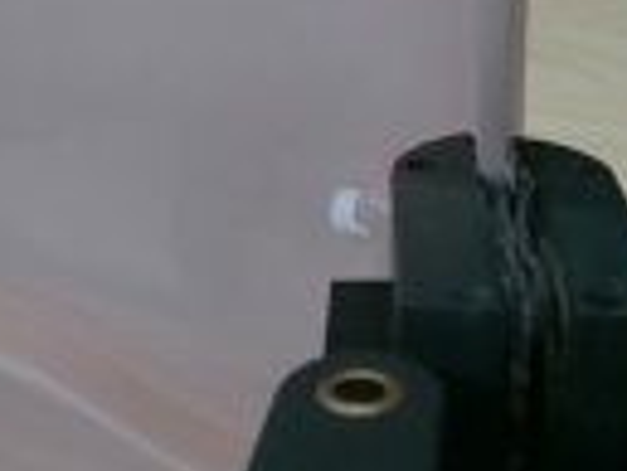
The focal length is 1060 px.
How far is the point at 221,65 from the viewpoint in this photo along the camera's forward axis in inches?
6.49

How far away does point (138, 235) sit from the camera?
0.190 metres

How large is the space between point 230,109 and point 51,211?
0.047 meters

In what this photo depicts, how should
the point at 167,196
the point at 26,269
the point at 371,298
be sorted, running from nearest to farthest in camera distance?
the point at 371,298
the point at 167,196
the point at 26,269

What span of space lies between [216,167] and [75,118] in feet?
0.091

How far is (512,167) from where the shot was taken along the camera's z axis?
0.104 meters

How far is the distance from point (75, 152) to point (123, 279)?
0.025 m

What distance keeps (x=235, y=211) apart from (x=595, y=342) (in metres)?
0.106

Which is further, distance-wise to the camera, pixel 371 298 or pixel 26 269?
pixel 26 269

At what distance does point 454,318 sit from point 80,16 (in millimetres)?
113

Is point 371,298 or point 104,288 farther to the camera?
point 104,288

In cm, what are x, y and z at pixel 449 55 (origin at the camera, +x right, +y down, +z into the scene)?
(1.8, -2.4, 13.6)

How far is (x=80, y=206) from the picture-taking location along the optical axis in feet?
0.631

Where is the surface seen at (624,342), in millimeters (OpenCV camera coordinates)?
(23, 8, 77)

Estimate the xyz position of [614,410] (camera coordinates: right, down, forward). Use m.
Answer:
(0.022, 0.013, 0.078)

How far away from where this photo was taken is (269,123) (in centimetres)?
16.5

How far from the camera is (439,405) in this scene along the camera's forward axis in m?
0.071

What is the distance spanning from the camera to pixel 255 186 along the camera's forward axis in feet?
0.565

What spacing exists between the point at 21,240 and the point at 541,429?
0.463 feet

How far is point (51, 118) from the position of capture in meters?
0.185

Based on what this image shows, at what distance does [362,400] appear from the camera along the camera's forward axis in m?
0.075

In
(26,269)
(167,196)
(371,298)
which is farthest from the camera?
(26,269)
